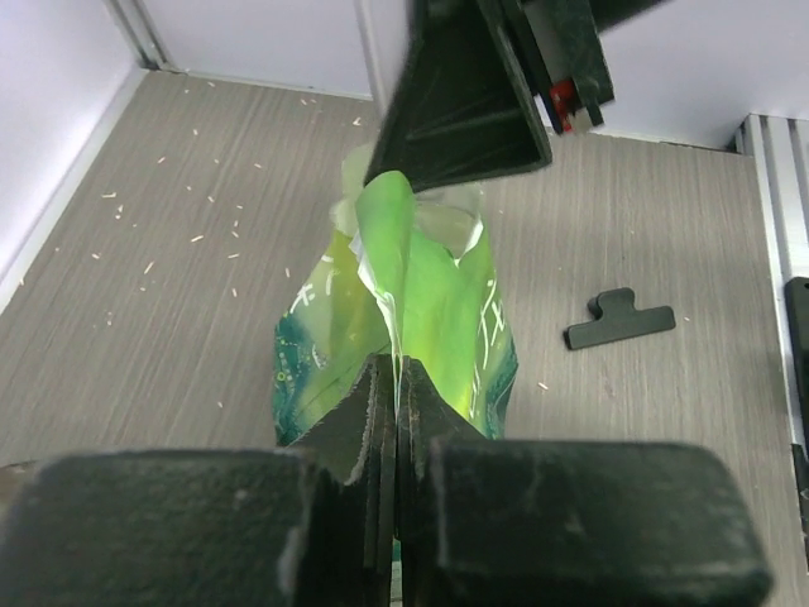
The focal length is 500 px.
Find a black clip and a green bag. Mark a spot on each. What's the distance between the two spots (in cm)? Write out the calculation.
Black clip: pixel (620, 321), depth ≈ 43.8 cm
Green bag: pixel (420, 275), depth ≈ 19.9 cm
Difference across the image ≈ 18.6 cm
Depth difference = 43.8 - 19.9 = 23.9 cm
Total distance = √(difference across the image² + depth difference²) = √(18.6² + 23.9²) = 30.3 cm
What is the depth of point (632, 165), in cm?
52.9
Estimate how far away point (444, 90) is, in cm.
17.5
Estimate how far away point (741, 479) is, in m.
0.391
